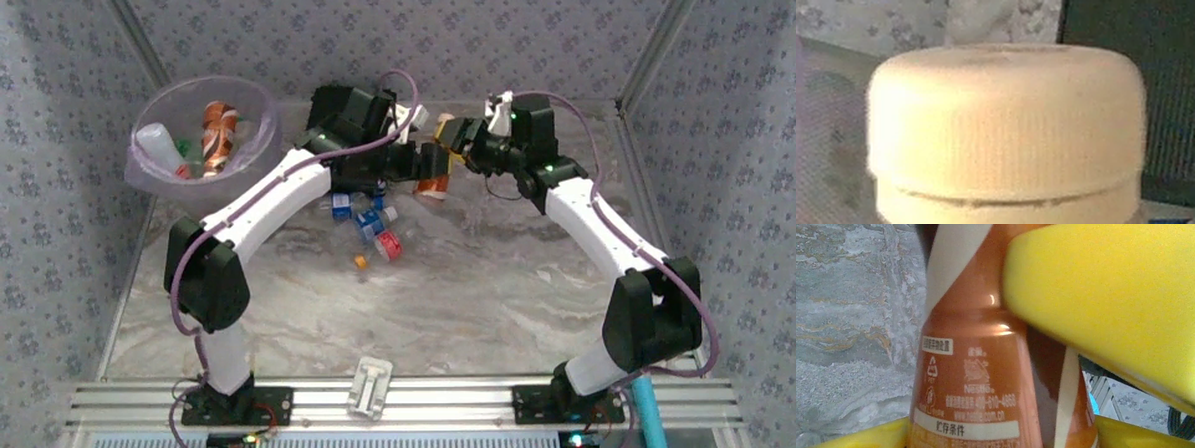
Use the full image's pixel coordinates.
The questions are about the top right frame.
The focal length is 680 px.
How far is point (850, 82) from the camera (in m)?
0.412
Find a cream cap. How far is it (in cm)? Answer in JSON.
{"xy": [1006, 143], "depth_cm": 6.9}
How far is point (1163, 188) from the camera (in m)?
0.356
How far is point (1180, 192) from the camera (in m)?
0.344
